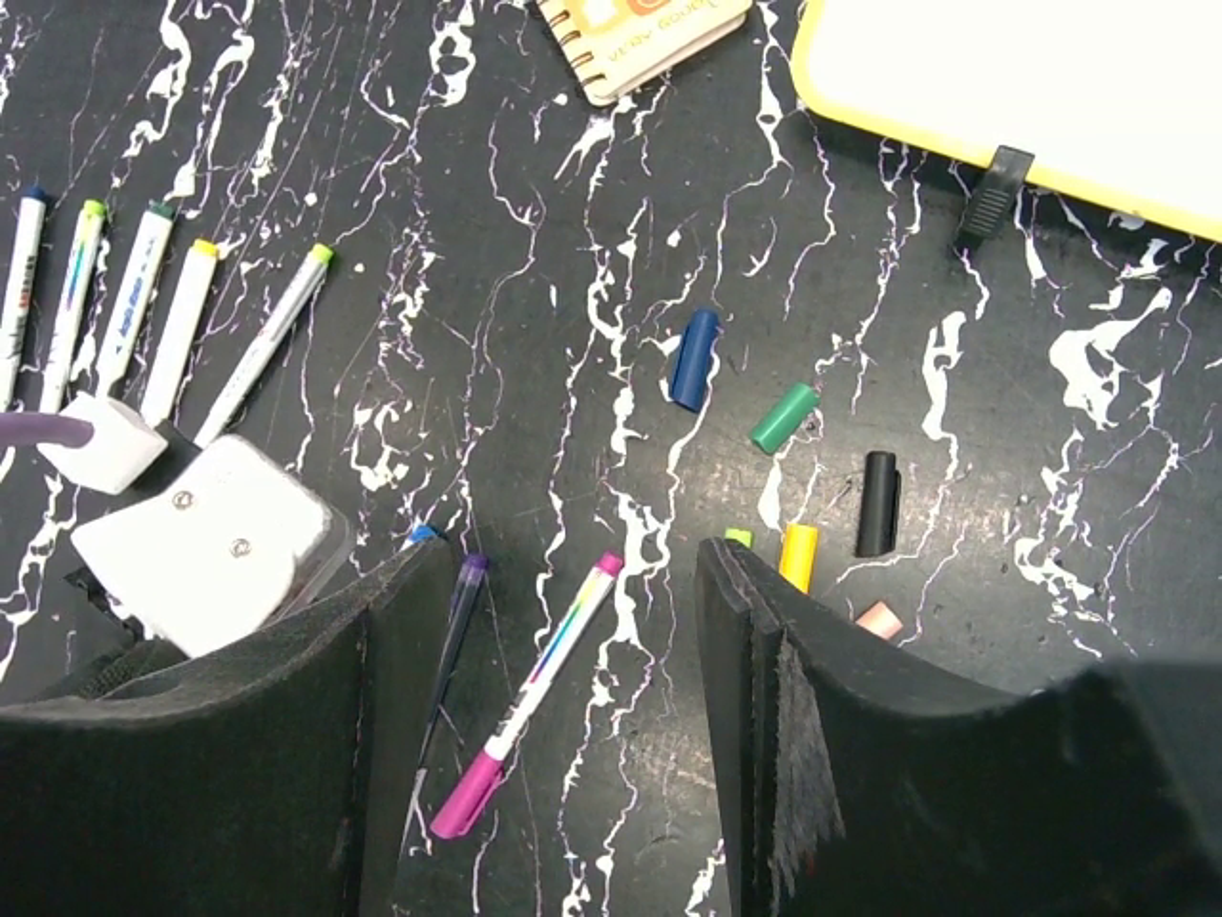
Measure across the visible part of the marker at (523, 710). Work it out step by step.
Physical span: about 14.0 cm
Edge pixels: (443, 837), (620, 558)
Apparent span = sqrt((620 - 443)^2 + (837 - 558)^2) = 330 px
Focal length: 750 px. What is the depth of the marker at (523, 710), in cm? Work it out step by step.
Depth = focal length * physical span / apparent span = 750 * 14.0 / 330 = 31.8 cm
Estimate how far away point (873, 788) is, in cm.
5.6
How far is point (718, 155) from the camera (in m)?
0.330
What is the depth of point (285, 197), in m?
0.381
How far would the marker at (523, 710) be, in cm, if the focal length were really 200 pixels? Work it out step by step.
Depth = focal length * physical span / apparent span = 200 * 14.0 / 330 = 8.5 cm
